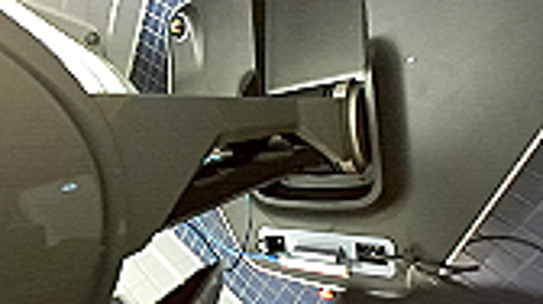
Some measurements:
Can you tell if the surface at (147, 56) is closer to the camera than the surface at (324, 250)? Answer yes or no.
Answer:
No
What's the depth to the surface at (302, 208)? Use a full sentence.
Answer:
The surface at (302, 208) is at a depth of 47.9 centimeters.
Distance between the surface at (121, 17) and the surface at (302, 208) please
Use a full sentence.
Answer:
The surface at (121, 17) and the surface at (302, 208) sit about 97.2 centimeters from each other.
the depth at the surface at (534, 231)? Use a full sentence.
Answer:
The camera depth at the surface at (534, 231) is 57.5 centimeters.
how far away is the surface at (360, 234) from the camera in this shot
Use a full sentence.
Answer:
In camera coordinates, the surface at (360, 234) has a depth of 43.7 centimeters.
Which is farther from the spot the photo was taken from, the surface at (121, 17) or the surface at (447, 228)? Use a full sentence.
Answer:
Given the surface at (121, 17) and the surface at (447, 228), the farther one from the lens is the surface at (121, 17).
